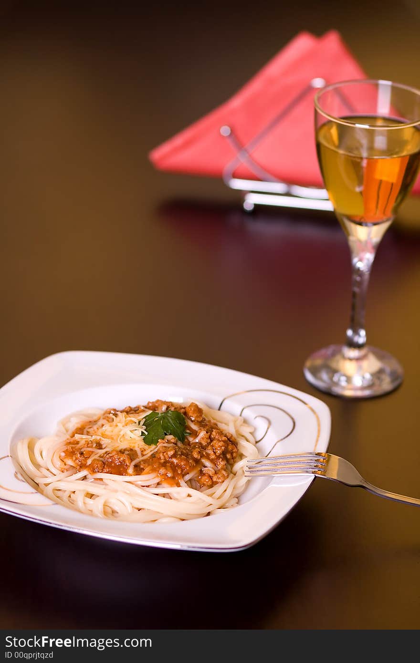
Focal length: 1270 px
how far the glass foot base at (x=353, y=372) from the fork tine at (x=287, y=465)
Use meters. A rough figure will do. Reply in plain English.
The segment joining the glass foot base at (x=353, y=372) and the fork tine at (x=287, y=465) has a length of 0.18 m.
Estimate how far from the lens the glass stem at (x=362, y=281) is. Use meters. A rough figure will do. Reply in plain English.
The distance from the camera to the glass stem at (x=362, y=281) is 0.88 m.
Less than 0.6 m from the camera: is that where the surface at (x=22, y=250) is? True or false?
False
